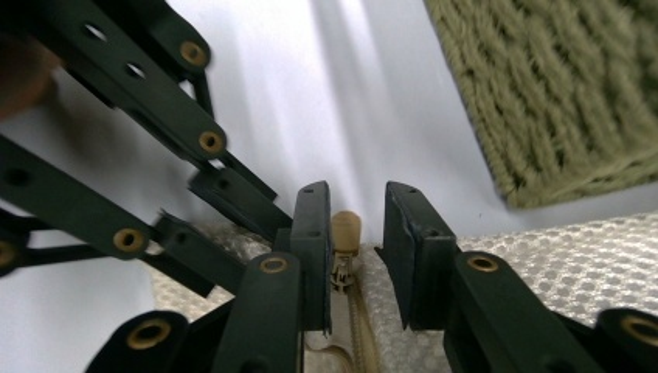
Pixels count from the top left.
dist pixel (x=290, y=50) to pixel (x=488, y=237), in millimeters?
Roughly 114 mm.

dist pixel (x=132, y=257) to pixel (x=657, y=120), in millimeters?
Roughly 121 mm.

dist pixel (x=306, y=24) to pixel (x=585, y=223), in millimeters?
Roughly 144 mm.

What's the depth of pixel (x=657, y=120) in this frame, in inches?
Roughly 2.9 in.

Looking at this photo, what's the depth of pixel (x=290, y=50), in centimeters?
Roughly 15.1 cm.

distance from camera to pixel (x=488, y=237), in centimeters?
Roughly 12.9 cm.

